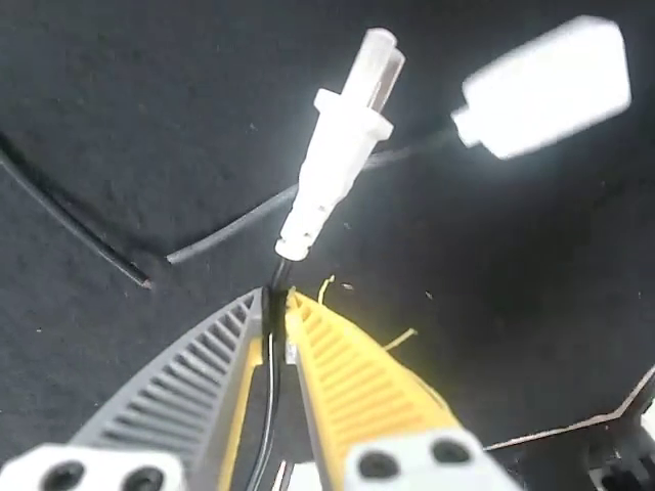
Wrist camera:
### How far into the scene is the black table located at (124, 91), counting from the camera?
Approximately 0.174 meters.

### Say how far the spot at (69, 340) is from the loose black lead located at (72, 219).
Approximately 0.066 meters.

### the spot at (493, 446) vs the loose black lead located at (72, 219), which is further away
The spot at (493, 446).

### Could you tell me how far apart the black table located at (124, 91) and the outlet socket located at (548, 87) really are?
Approximately 0.156 meters.

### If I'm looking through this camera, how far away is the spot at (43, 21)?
Approximately 0.162 meters.

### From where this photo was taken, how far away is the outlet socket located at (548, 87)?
Approximately 0.171 meters.

